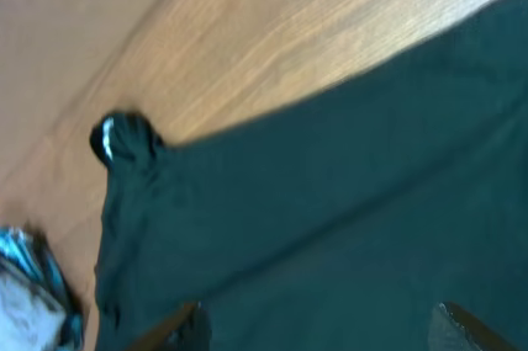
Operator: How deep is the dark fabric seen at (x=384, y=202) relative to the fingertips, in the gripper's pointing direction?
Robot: Roughly 22.4 cm ahead of the tips.
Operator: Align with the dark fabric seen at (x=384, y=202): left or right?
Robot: Hmm, right.
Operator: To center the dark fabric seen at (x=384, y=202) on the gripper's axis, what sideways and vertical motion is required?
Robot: Go 5.3 cm to the right and 8.8 cm down.
